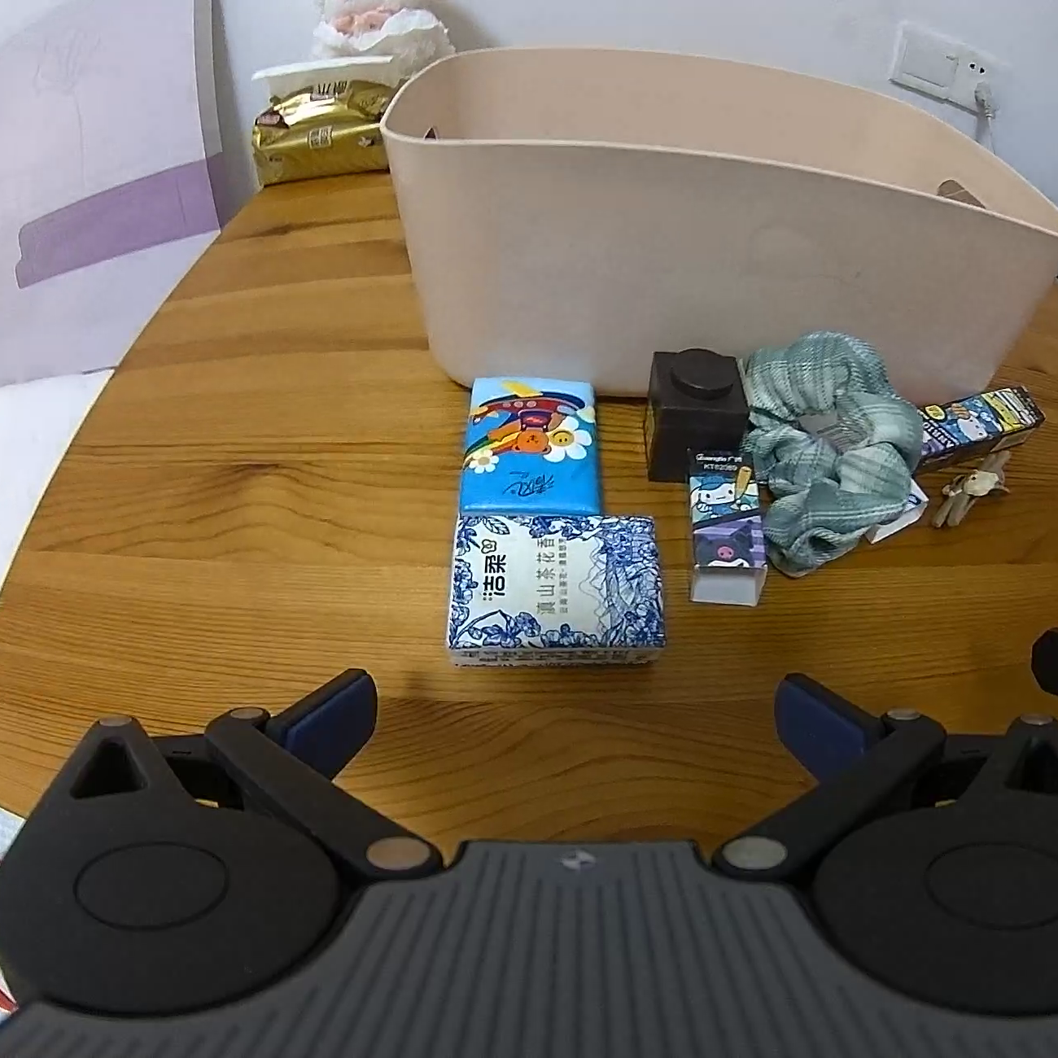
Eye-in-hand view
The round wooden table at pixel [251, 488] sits 22 cm from the camera.
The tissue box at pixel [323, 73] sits 36 cm from the camera.
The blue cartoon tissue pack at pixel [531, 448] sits 21 cm from the camera.
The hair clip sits 21 cm from the camera.
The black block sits 20 cm from the camera.
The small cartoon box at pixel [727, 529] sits 19 cm from the camera.
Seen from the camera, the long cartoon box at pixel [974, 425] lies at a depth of 23 cm.
